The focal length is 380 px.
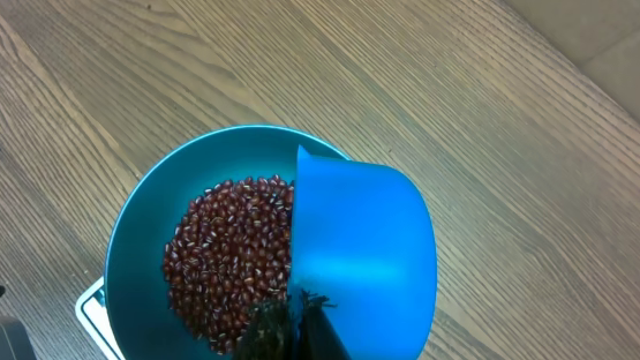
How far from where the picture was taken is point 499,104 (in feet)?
1.178

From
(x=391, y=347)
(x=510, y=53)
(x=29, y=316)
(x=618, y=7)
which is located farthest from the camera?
(x=510, y=53)

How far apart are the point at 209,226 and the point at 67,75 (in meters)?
0.209

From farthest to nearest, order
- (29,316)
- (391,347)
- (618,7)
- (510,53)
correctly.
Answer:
(510,53) → (618,7) → (29,316) → (391,347)

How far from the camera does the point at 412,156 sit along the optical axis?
340 millimetres

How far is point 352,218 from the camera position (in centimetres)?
10.5

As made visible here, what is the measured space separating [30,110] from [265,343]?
14.21 inches

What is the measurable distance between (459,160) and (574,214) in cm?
11.2

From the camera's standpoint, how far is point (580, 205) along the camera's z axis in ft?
1.132

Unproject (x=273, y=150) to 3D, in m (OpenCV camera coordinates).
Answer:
(-0.031, -0.019, 0.248)

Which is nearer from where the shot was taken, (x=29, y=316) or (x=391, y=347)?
(x=391, y=347)

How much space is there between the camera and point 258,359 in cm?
6.3

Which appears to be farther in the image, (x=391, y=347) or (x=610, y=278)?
(x=610, y=278)

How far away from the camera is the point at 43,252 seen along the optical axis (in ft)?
0.961

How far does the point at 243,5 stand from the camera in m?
0.356

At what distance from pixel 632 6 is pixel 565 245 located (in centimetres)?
20.1

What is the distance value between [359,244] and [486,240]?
266 millimetres

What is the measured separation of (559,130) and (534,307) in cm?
16.3

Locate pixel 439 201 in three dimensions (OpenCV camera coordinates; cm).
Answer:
(10.5, 1.9, 33.4)

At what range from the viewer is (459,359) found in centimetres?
30.7

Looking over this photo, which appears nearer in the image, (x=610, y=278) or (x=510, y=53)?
(x=610, y=278)

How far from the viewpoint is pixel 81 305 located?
0.276 metres

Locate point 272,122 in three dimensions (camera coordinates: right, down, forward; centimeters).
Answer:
(-4.3, -5.1, 33.4)
